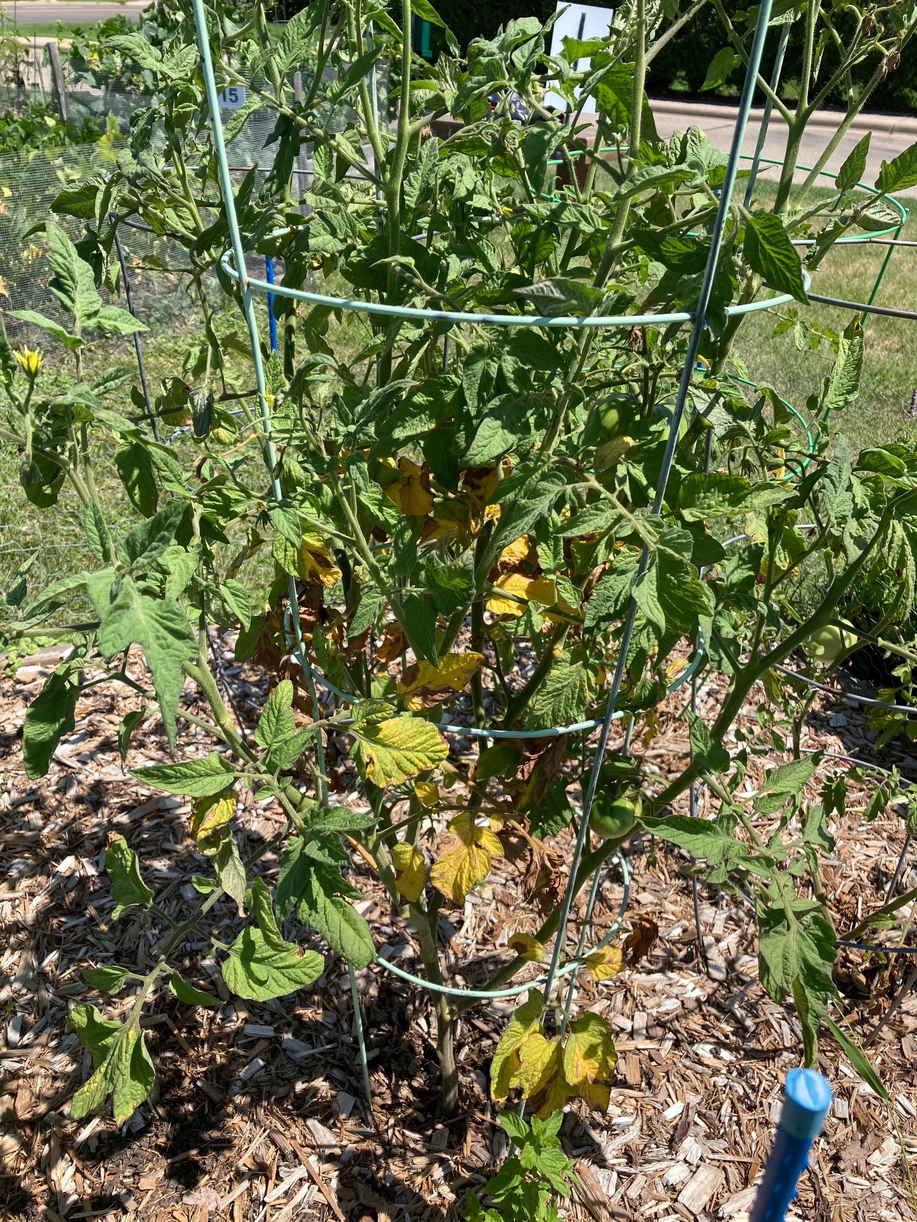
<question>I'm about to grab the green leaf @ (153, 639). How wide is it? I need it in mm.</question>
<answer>50 mm</answer>
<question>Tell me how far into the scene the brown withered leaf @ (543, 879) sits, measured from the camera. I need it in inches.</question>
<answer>47.2 in</answer>
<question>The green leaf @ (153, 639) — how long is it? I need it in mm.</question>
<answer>99 mm</answer>
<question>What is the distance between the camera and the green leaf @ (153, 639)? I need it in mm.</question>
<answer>827 mm</answer>
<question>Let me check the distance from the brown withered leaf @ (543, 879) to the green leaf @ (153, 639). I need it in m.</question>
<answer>0.494 m</answer>
